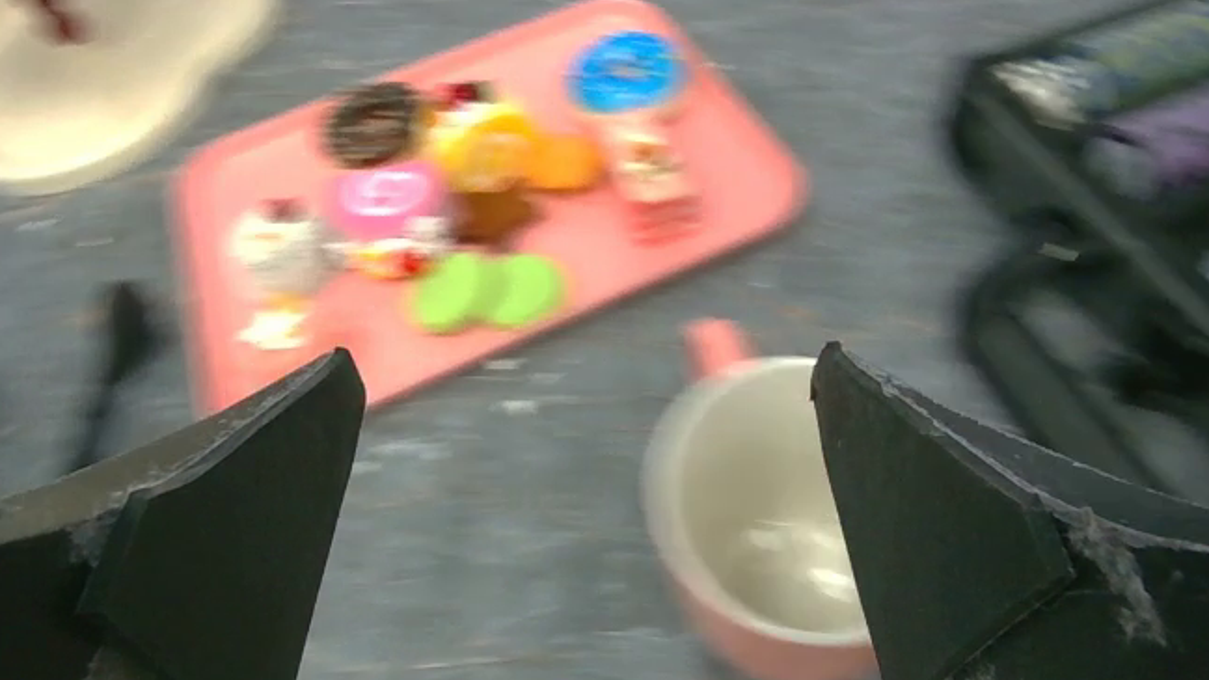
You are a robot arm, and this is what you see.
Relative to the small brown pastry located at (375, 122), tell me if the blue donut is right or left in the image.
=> right
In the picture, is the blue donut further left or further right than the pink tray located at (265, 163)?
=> right
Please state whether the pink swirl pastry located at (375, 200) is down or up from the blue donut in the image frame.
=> down
